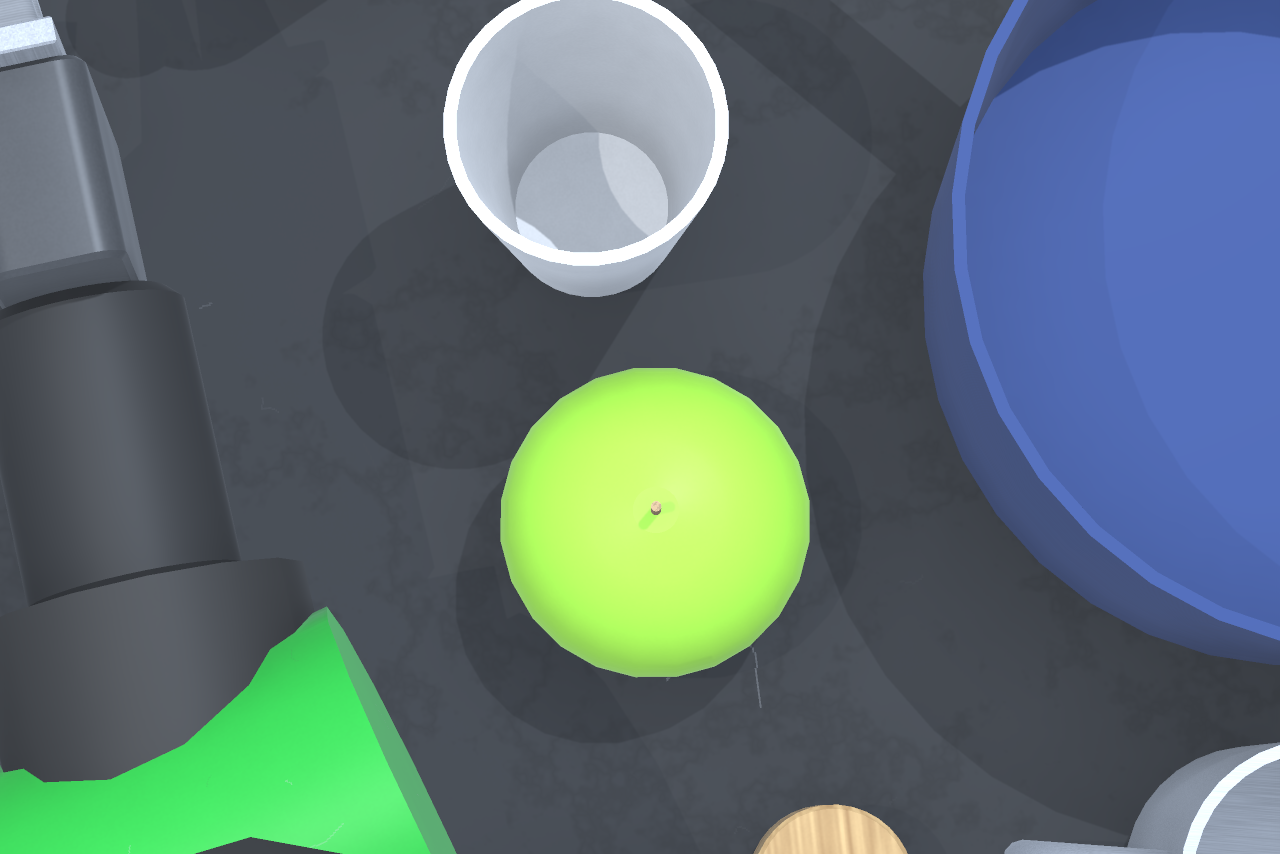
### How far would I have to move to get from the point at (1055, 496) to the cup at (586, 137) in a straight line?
About 188 mm.

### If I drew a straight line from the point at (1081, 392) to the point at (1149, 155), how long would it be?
Approximately 66 mm.

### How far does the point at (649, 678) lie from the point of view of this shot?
It's 892 mm away.

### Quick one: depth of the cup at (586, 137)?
About 904 mm from the camera.

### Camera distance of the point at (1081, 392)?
The depth is 897 mm.

